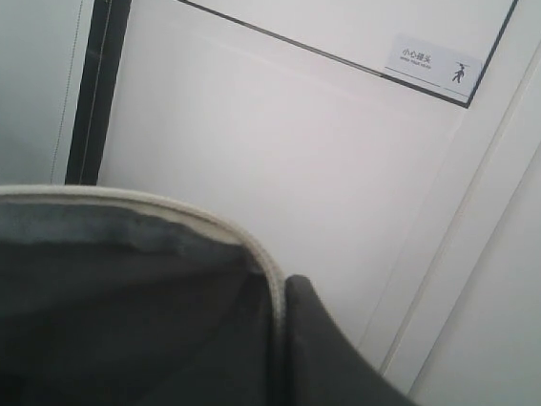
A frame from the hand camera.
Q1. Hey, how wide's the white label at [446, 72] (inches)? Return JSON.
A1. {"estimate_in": 2.5}

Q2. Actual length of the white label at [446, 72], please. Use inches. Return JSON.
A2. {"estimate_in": 5.3}

